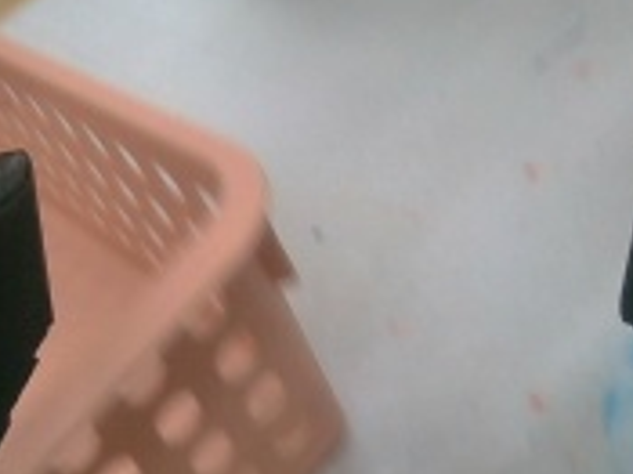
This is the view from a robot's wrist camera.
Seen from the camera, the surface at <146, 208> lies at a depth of 187 mm.
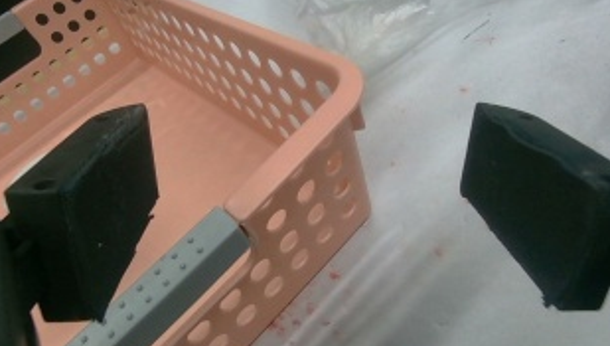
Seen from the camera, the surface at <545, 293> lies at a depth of 83 mm.
